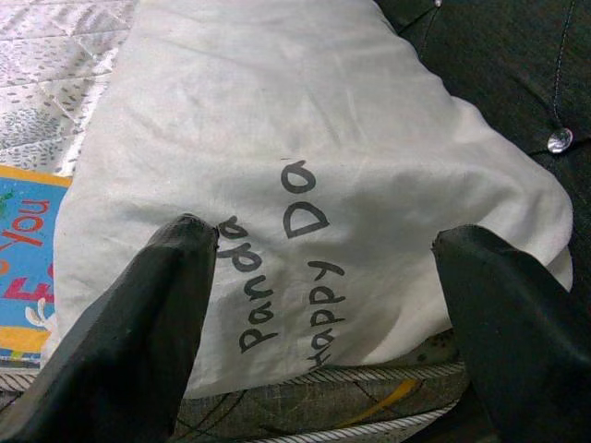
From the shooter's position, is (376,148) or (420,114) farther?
(420,114)

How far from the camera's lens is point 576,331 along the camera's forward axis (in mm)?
60

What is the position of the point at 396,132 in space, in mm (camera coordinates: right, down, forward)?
(61, -54, 230)

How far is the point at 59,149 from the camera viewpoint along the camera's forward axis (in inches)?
15.17

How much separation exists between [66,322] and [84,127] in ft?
0.929

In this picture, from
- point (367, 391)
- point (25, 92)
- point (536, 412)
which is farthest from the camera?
point (25, 92)

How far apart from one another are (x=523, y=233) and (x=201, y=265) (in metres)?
0.179

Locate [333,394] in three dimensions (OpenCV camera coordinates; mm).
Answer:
(28, 132, 288)

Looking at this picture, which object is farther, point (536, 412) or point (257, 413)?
point (257, 413)

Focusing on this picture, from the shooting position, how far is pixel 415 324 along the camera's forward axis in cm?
23.0

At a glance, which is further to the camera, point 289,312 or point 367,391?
point 367,391

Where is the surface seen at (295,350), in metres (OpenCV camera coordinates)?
(-0.001, 0.080, 0.234)

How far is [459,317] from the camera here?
0.300 feet

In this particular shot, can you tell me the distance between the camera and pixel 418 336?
0.234 metres

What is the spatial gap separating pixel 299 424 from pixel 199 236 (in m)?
0.260

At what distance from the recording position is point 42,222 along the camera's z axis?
12.44 inches

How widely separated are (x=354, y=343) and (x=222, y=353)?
0.087m

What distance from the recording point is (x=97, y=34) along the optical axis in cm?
55.1

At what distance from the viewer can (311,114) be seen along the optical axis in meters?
0.225

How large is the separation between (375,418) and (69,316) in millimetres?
253

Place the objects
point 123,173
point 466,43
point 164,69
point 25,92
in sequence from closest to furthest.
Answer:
point 123,173
point 164,69
point 466,43
point 25,92

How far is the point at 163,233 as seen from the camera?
86 millimetres

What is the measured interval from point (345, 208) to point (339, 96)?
88 millimetres
